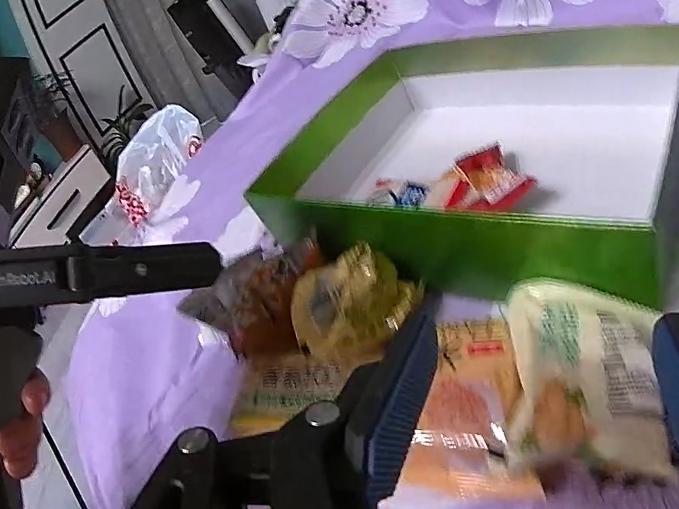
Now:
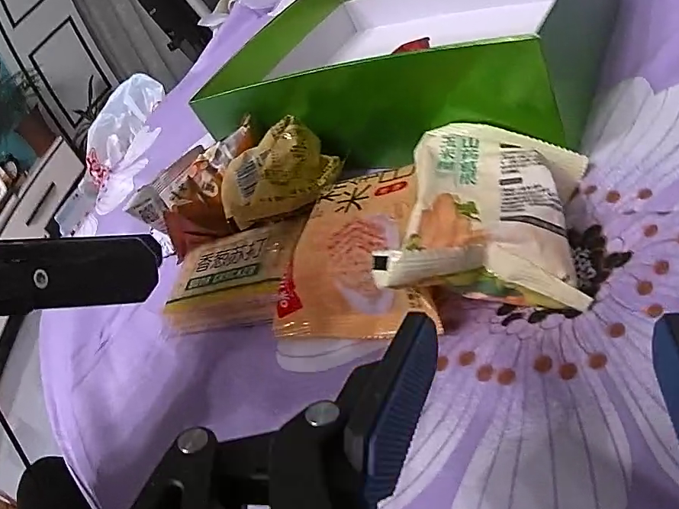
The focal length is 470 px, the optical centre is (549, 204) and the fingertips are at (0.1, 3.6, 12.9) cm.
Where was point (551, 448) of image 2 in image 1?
out of view
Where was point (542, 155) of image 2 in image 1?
[638, 327]
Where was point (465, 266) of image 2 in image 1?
[574, 454]
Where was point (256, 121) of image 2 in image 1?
[323, 236]
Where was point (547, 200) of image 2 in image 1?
[649, 386]
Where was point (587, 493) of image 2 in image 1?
out of view
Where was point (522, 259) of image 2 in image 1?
[627, 448]
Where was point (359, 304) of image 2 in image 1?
[457, 464]
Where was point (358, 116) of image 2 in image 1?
[437, 249]
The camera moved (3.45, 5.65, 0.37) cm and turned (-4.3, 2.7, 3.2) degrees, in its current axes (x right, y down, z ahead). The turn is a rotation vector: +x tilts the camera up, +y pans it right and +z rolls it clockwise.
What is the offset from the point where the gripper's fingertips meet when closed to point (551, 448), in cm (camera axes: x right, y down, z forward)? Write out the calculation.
Match in image 1: out of view, so can't triangulate
Depth ≈ 13.3 cm
Right of the camera ≈ 0.1 cm
Down from the camera ≈ 7.6 cm
Offset = (right, down, depth) - fingertips = (0.1, 7.6, 13.3) - (0.1, 3.6, 12.9) = (0.0, 4.0, 0.4) cm
Between the fingers? no
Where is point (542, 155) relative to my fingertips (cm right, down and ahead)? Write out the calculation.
Match in image 1: (638, 327)
Lens distortion: small
With the camera's turn undone = (638, 327) rotated by (4.3, -2.7, -3.2) degrees = (620, 285)
Shift in y = 285 - 155 = 130 px
Pixels from centre = 285 - 204 = 81 px
Depth = (focal length * move down - pixels from centre * move ahead) / shift = (470 * 5.65 - 81 * 0.37) / 130 = (2655.5 - 29.97) / 130 = 2625.53 / 130 = 20.2 cm
Right of the camera = (x - centre x) * depth / focal length = (542 - 549) * 20.2 / 470 = -0.3 cm
Down from the camera = (y - centre y) * depth / focal length = (155 - 204) * 20.2 / 470 = -2.1 cm
Offset = (right, down, depth) - fingertips = (-0.3, -2.1, 20.2) - (0.1, 3.6, 12.9) = (-0.4, -5.7, 7.3) cm
Between the fingers? no
